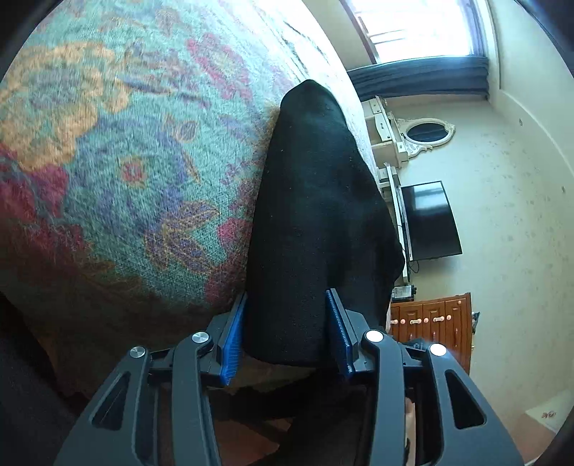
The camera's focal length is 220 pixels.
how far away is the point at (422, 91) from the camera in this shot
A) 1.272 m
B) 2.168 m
B
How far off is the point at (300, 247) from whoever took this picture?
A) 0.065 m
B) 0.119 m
B
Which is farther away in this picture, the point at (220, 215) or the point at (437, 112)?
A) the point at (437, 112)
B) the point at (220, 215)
A
